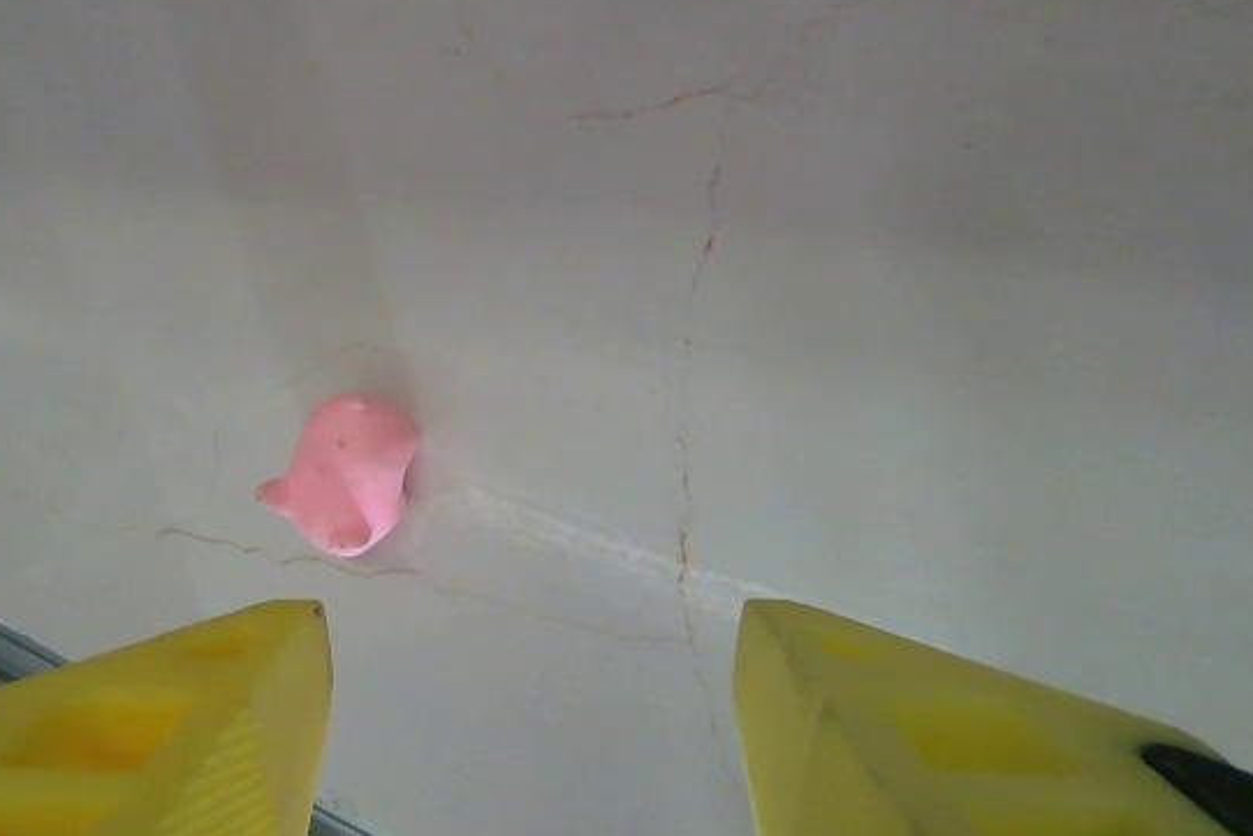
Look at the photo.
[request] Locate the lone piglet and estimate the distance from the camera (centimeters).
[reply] (346,473), 23.2 centimeters
